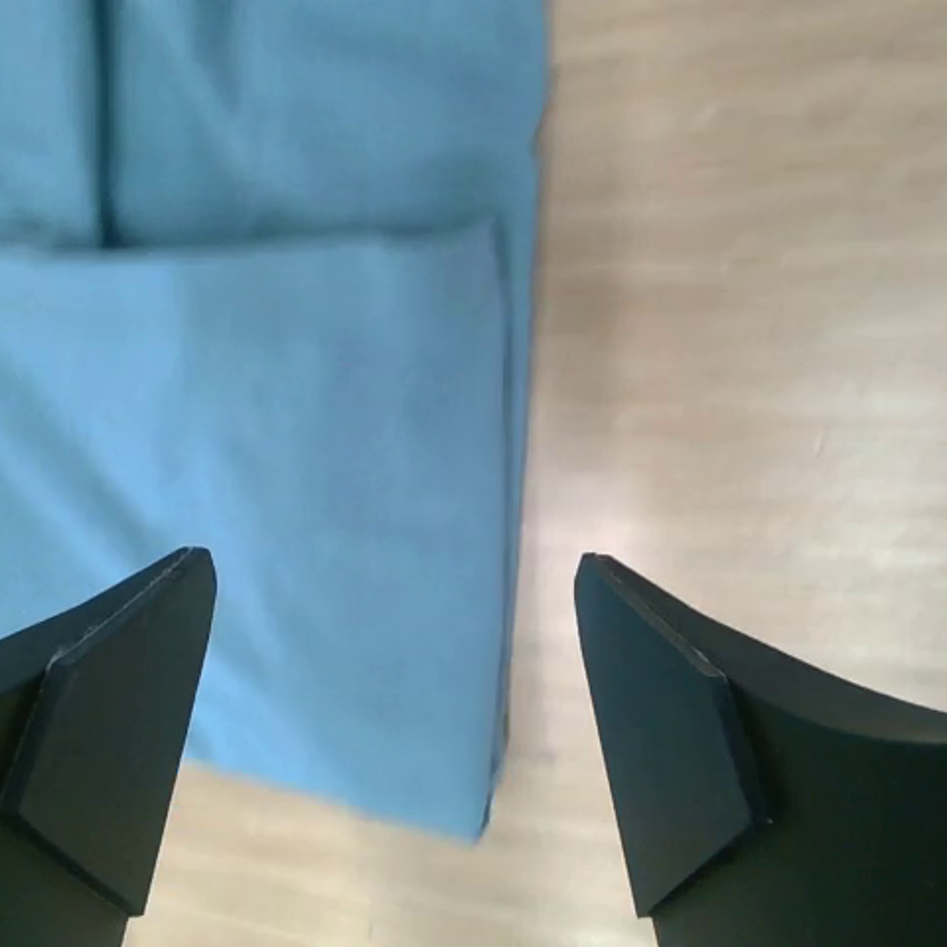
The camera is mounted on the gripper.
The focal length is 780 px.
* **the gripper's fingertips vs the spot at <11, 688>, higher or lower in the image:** higher
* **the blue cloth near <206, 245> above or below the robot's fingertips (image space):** above
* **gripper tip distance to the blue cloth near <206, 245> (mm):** 173
